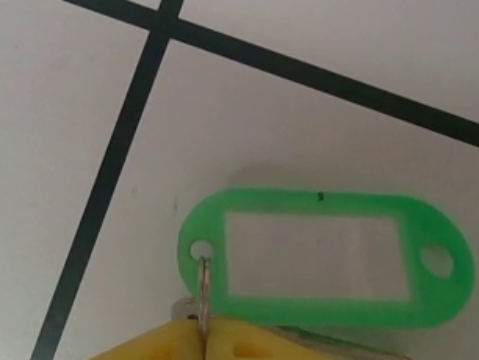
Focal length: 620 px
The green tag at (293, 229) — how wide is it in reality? About 0.9 inches, judging by the image.
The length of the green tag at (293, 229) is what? It comes to about 2.0 inches.
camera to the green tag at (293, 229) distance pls Around 4.3 inches.
